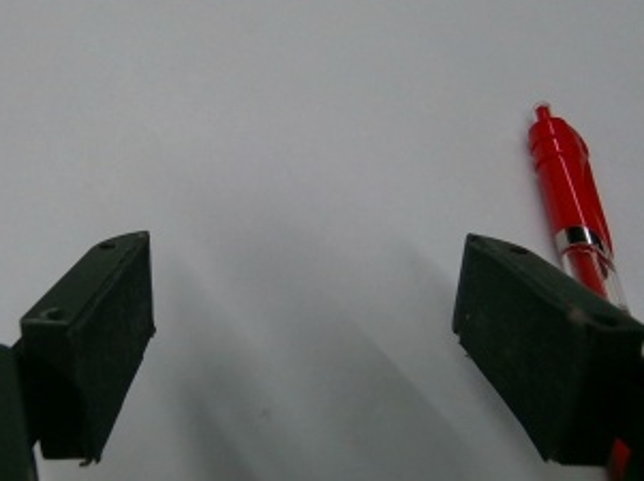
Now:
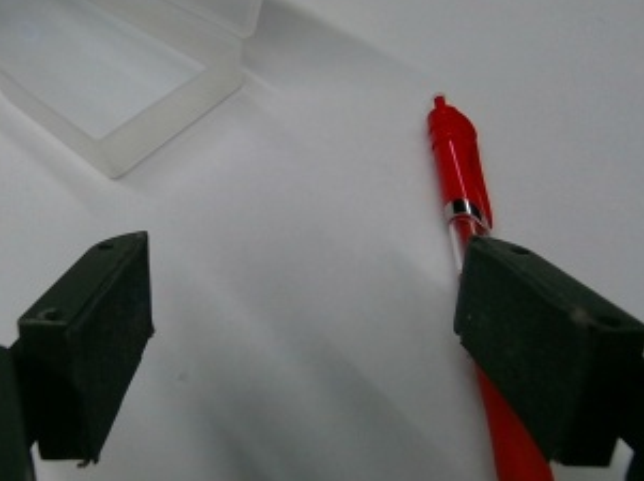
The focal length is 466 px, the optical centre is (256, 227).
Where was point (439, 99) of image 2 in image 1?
[543, 109]
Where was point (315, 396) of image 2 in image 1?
[417, 447]
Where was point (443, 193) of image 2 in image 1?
[553, 218]
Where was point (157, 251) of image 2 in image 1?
[233, 267]
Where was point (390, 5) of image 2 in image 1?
[477, 1]
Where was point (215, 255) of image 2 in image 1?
[297, 275]
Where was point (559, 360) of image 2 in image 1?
on the gripper
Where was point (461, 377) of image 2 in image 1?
hidden
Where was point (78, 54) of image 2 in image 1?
[139, 42]
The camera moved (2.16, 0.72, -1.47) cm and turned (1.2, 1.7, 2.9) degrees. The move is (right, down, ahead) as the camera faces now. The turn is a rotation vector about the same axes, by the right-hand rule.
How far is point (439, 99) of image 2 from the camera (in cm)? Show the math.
In image 1: (543, 109)
Lens distortion: small
Without the rotation = (543, 109) rotated by (-1.2, -1.7, -2.9) degrees = (517, 108)
Shift in x = 517 - 439 = 78 px
Pixels from centre = 517 - 256 = 261 px
Depth = (focal length * move right - pixels from centre * move ahead) / shift = (466 * 2.16 - 261 * (-1.47)) / 78 = (1006.56 - (-383.67)) / 78 = 1390.23 / 78 = 17.8 cm
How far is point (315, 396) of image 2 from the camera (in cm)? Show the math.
In image 1: (417, 447)
Lens distortion: small
Without the rotation = (417, 447) rotated by (-1.2, -1.7, -2.9) degrees = (414, 449)
Shift in x = 414 - 315 = 99 px
Pixels from centre = 414 - 256 = 158 px
Depth = (focal length * move right - pixels from centre * move ahead) / shift = (466 * 2.16 - 158 * (-1.47)) / 99 = (1006.56 - (-232.26)) / 99 = 1238.82 / 99 = 12.5 cm
